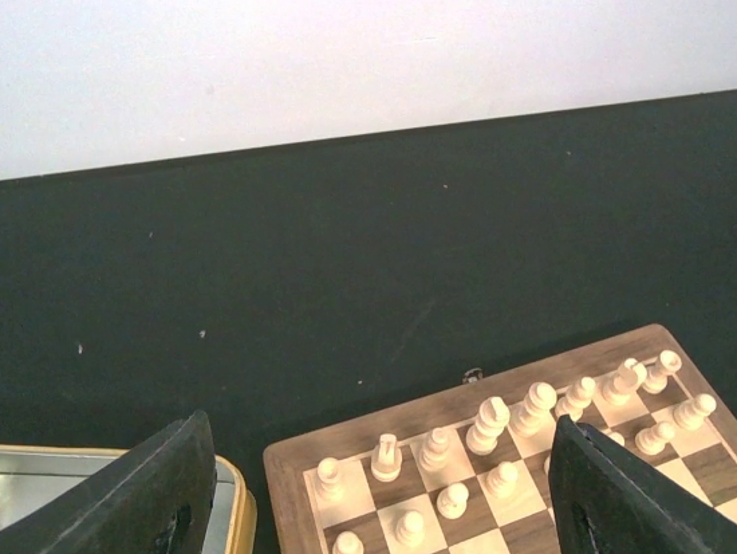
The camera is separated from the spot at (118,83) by 0.453 m.
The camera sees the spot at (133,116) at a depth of 0.480 m.
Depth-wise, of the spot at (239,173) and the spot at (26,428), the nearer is the spot at (26,428).
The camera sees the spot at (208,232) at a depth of 0.446 m.
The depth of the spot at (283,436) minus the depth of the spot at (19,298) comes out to -0.063 m.
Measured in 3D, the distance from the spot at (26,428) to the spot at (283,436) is 0.167 m.
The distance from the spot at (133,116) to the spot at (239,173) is 0.108 m.
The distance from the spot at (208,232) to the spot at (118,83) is 0.153 m.
